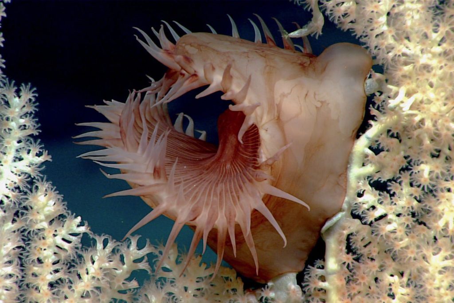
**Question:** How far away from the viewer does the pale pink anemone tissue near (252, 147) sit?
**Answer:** Around 359 millimetres.

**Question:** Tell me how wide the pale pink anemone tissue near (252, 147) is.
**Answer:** Around 155 millimetres.

